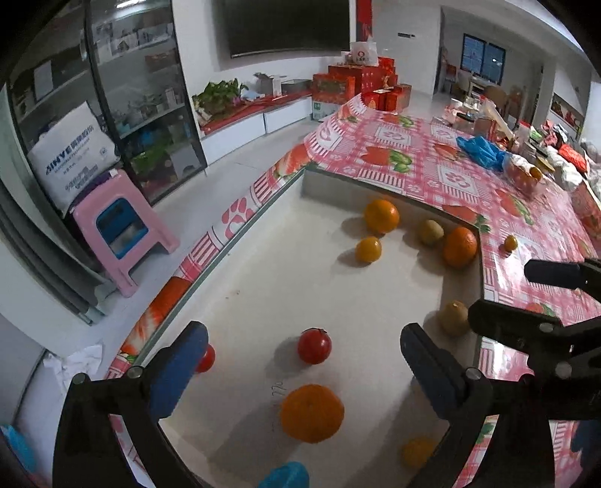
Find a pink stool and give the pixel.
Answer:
[120, 233]

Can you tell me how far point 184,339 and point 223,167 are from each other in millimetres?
1526

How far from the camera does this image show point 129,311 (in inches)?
30.83

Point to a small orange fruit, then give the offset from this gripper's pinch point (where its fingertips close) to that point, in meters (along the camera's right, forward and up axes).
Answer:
[368,249], offset (0.058, 0.070, 0.041)

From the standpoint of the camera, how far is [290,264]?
210 mm

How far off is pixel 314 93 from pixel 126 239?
1865 millimetres

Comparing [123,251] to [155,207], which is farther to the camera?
[155,207]

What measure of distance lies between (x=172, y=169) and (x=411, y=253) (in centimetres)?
139.5

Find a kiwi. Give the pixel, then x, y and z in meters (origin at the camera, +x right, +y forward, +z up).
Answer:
(430,232), at (0.128, 0.208, 0.025)

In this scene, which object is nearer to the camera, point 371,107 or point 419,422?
point 419,422

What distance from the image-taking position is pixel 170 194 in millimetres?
1221

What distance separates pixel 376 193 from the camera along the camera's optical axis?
9.17 inches

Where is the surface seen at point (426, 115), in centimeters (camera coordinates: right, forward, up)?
(156.2, 222.4, 179.5)

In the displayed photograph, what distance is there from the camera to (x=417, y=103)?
2633 mm

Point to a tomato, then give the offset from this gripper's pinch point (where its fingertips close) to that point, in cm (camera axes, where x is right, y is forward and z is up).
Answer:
(314, 346), offset (0.8, 1.1, -2.3)

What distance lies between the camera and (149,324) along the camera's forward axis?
14.4 cm

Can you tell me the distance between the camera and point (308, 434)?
99mm

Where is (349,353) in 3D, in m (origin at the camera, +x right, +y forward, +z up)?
(0.034, 0.157, -0.071)

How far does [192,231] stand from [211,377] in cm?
104.2

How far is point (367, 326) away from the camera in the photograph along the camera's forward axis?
17.0cm

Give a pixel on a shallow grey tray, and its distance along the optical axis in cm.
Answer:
(319, 269), 20.7 cm

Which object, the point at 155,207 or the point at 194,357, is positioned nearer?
the point at 194,357
